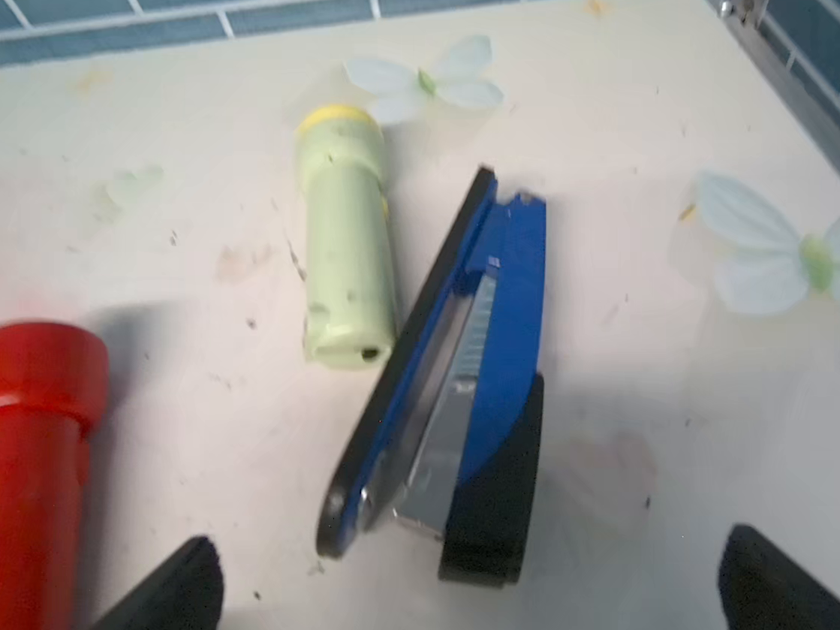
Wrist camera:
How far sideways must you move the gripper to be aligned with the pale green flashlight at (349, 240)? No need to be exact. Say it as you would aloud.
Left: five centimetres
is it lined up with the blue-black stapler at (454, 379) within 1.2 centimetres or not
No
